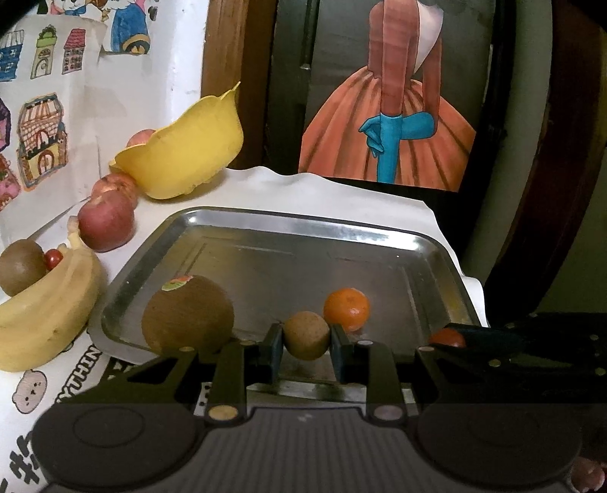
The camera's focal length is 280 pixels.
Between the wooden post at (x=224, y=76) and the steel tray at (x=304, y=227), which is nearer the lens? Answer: steel tray
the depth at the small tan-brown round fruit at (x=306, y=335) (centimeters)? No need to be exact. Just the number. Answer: 14
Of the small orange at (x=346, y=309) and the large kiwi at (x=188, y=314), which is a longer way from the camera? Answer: small orange
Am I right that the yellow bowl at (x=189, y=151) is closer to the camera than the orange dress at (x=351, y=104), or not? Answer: yes
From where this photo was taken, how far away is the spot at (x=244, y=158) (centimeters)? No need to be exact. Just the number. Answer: 58
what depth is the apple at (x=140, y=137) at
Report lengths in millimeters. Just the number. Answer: 322
